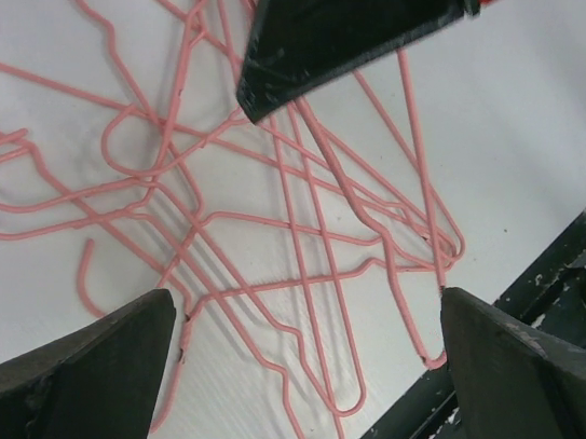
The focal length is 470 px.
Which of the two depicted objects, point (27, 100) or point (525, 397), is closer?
point (525, 397)

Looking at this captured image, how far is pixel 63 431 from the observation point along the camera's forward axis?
83 millimetres

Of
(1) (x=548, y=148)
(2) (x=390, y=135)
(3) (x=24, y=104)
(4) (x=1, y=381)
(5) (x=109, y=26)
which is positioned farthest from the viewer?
(1) (x=548, y=148)

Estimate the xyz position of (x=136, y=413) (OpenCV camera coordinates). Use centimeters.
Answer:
(-3.9, 4.8, 11.5)

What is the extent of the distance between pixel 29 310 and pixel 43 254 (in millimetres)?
37

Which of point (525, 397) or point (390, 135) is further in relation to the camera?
point (390, 135)

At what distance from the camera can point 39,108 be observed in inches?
12.68

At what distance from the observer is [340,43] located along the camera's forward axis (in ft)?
0.493

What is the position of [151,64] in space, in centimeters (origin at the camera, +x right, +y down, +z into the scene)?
(-10.4, -11.4, 35.2)

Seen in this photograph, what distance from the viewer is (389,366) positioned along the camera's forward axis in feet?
1.245

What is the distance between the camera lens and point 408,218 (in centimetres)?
40.4

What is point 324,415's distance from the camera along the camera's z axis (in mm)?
355

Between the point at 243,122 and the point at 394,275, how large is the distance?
0.176m

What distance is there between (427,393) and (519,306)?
13.3 centimetres

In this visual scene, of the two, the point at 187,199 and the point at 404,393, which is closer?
the point at 187,199

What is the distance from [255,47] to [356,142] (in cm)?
25.0

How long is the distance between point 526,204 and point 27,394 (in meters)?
0.474

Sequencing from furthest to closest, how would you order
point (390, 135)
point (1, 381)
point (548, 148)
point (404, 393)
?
point (548, 148)
point (390, 135)
point (404, 393)
point (1, 381)

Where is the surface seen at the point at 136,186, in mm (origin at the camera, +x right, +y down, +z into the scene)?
(-110, -23, 336)

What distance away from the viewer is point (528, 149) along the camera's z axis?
0.469m

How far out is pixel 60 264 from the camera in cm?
31.2

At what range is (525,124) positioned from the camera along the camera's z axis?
0.473 m

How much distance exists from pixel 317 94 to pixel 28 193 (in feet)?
0.752
